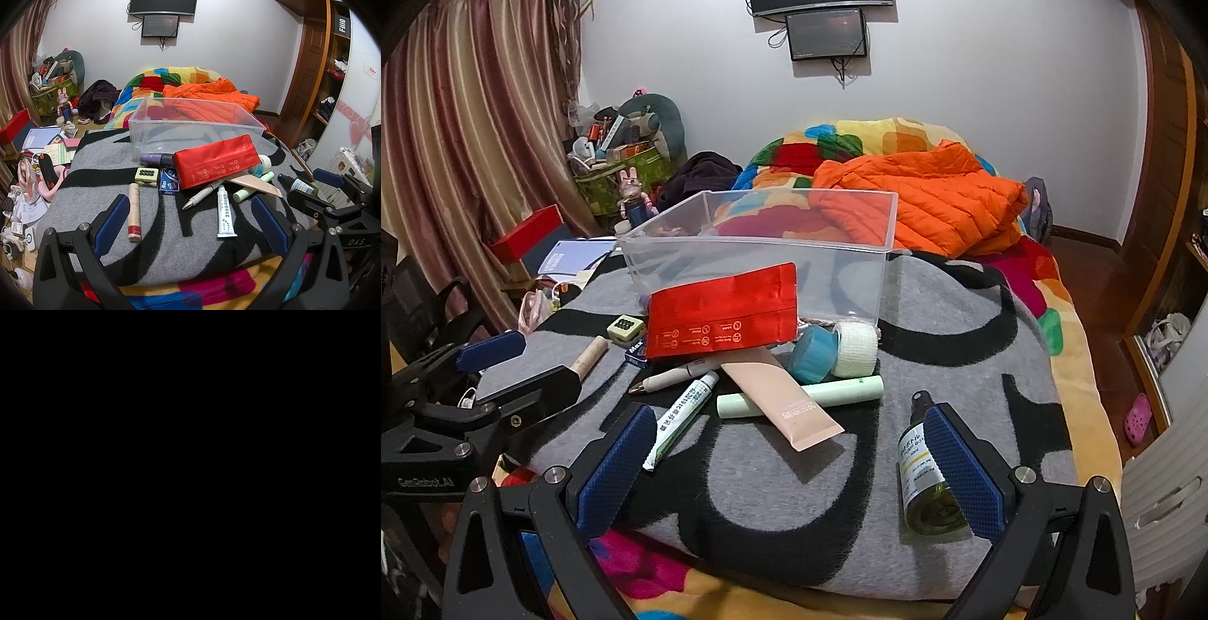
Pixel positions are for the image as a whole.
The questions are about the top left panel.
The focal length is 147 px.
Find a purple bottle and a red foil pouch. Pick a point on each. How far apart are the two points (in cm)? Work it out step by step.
Purple bottle: pixel (155, 159), depth ≈ 24.0 cm
Red foil pouch: pixel (215, 161), depth ≈ 21.1 cm
Offset across the image ≈ 9.6 cm
Depth offset = 24.0 - 21.1 = 2.9 cm
Distance = √(offset across the image² + depth offset²) = √(9.6² + 2.9²) = 10.0 cm
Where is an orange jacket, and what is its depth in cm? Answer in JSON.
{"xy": [210, 90], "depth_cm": 70.9}
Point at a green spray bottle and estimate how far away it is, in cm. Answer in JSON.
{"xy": [300, 185], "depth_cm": 19.9}
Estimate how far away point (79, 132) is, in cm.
73.6
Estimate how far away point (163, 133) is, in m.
0.245
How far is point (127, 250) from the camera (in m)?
0.128
